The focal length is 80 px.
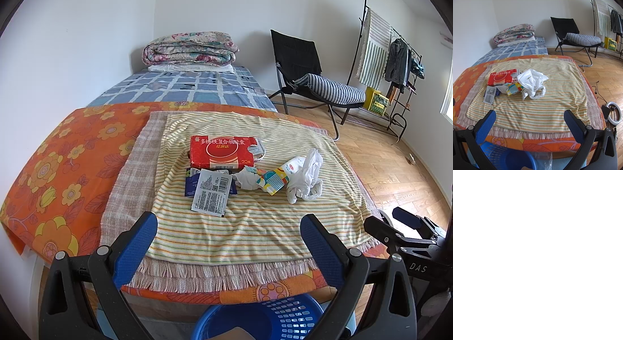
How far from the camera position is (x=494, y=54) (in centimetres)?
89.4

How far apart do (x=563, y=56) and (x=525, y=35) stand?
2.934 feet

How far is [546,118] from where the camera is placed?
24.2 cm

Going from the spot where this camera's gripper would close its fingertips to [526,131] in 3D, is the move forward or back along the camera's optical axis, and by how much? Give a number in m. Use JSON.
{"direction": "forward", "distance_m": 0.086}

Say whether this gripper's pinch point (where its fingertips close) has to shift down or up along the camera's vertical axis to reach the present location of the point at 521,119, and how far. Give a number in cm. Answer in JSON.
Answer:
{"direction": "down", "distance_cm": 7.3}

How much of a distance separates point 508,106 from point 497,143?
0.480 feet

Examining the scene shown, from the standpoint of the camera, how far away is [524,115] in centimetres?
25.0

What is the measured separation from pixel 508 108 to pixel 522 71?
0.237 m

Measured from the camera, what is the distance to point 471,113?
0.801 ft

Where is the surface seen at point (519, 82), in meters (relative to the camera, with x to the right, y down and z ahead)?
(-0.056, -0.009, 0.240)

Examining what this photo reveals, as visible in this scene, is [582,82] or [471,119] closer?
[471,119]

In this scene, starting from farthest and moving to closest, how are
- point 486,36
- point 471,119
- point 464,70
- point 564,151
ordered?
point 486,36 > point 464,70 > point 471,119 > point 564,151

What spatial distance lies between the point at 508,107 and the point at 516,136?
0.375 feet

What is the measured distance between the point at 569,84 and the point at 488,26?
66.32 inches

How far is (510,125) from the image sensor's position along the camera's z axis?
22.7cm

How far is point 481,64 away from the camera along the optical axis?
0.667 meters

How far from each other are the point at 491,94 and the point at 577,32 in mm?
1697

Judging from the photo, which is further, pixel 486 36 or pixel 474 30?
pixel 486 36

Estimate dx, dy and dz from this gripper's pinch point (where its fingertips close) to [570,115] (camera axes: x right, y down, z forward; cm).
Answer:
(5.3, -0.2, -3.7)

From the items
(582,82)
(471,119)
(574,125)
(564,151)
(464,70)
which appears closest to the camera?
(574,125)

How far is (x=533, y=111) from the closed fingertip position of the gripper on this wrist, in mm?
142

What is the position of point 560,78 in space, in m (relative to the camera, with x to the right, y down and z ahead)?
(0.112, -0.033, 0.385)

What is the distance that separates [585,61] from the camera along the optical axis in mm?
1169

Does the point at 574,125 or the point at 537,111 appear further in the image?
the point at 537,111

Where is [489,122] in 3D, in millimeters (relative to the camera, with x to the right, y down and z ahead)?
(-59, 46, 78)

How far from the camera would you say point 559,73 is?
16.17 inches

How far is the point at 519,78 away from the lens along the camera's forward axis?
0.236 meters
